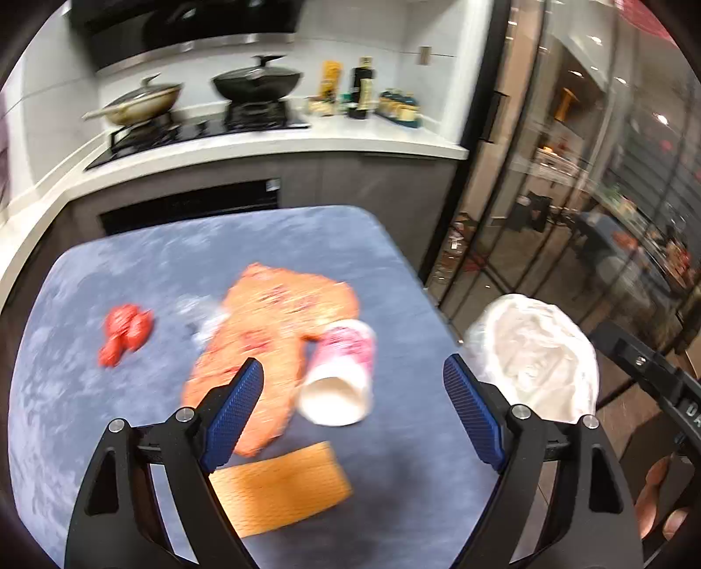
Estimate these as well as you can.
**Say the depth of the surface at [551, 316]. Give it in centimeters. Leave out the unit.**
38.6

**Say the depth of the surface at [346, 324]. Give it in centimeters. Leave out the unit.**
25.6

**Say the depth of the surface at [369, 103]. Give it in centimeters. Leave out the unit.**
87.1

